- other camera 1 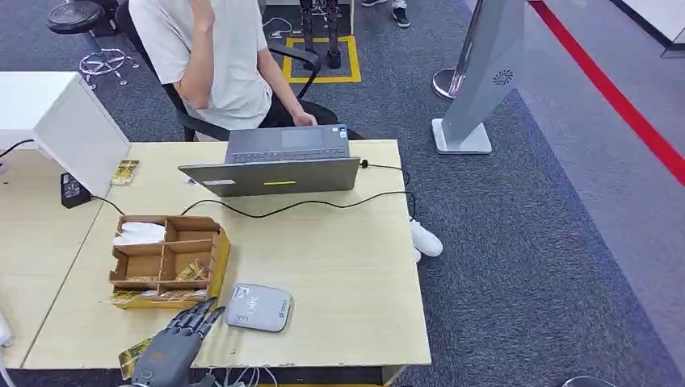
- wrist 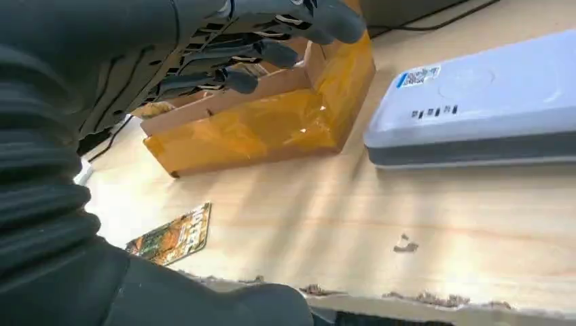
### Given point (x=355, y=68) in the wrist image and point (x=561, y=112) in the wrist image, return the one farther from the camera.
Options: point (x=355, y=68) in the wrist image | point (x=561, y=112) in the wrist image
point (x=355, y=68) in the wrist image

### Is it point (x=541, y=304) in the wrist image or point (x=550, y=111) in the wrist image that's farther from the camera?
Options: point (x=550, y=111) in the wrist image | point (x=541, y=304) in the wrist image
point (x=550, y=111) in the wrist image

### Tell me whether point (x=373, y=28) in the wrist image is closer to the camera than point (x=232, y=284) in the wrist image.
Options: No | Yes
No

